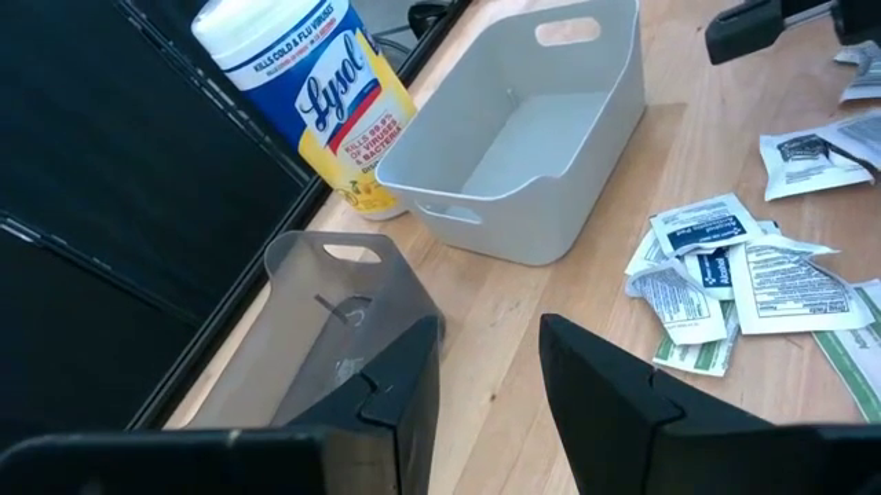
Question: Which horizontal side of the white packet at column 793, row 297 does the robot's hand occupy in the photo? Return JSON.
Answer: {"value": "left"}

Question: right or left: the green-and-white packet at column 851, row 345 position relative to gripper in the photo? Return JSON.
Answer: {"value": "right"}

